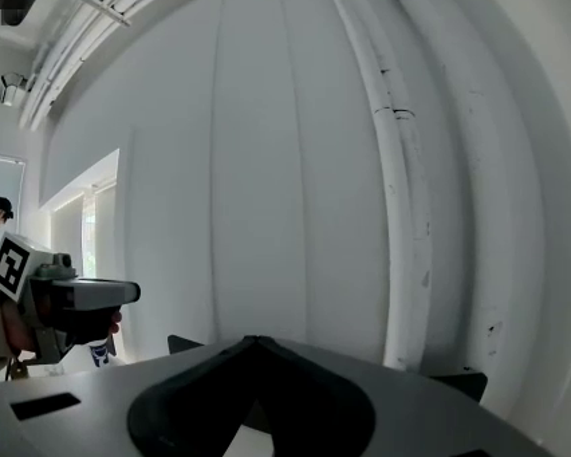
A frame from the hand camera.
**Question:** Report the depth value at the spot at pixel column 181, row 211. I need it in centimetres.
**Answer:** Depth: 65.3 cm.

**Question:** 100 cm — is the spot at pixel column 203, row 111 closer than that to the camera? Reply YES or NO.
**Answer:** YES

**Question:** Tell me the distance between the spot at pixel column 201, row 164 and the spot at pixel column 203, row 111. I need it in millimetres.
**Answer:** That's roughly 218 mm.

